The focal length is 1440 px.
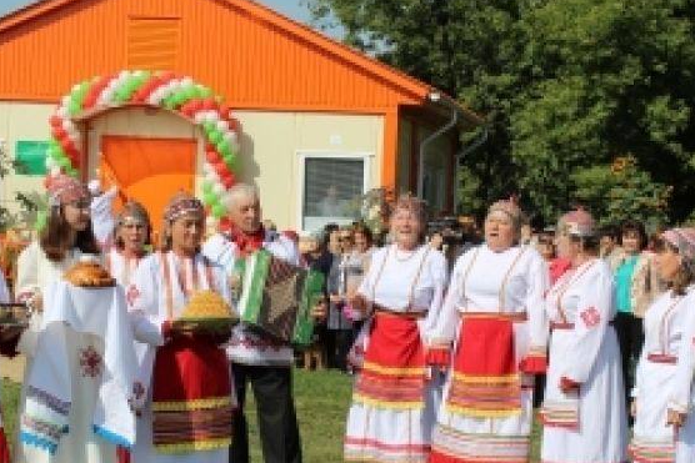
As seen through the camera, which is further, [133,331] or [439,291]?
[439,291]

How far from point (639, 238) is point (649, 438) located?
258 inches

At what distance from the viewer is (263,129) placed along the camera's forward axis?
20592 millimetres

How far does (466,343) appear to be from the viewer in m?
8.79

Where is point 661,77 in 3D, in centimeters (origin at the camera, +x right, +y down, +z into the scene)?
(584, -285, 2692)

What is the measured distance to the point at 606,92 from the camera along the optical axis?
26453mm

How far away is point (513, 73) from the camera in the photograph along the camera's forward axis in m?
32.9

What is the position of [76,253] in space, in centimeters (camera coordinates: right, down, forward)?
(-131, 11, 694)

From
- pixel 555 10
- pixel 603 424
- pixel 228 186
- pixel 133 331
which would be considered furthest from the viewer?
pixel 555 10

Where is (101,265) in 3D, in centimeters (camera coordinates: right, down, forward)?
(-120, 16, 700)

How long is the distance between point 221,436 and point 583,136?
20.2m

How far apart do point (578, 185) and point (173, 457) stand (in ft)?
67.4

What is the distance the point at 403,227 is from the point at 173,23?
12685 mm

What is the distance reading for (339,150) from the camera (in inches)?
806

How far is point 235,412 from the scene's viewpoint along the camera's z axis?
8593 mm

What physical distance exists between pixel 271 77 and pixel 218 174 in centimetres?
187

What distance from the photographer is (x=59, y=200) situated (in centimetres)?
685

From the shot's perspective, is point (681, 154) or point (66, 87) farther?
point (681, 154)

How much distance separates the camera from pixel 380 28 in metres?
34.0

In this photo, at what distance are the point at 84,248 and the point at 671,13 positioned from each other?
22143mm

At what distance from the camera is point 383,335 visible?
9.09m

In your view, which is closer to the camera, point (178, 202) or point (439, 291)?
point (178, 202)

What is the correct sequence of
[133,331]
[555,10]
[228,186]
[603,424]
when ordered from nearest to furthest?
[133,331], [603,424], [228,186], [555,10]
